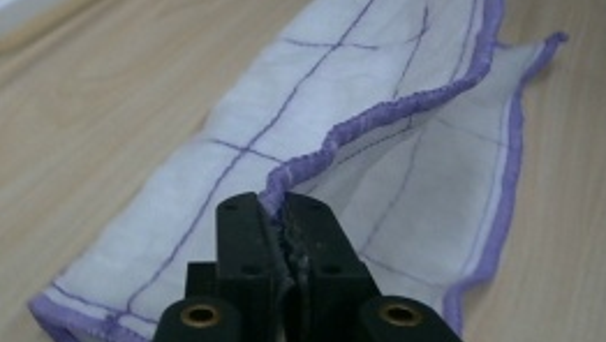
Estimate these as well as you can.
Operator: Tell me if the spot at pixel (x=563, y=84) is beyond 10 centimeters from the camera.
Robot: Yes.
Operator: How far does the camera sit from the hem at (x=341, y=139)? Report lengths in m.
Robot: Maybe 0.153 meters.
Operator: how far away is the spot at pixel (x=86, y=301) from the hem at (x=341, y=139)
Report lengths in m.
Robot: Somewhere around 0.105 meters.
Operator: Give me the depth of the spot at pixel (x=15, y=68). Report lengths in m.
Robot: Estimated at 0.245 meters.
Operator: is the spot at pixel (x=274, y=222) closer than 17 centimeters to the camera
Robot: Yes.
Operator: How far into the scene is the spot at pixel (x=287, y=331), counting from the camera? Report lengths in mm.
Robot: I'd say 83 millimeters.
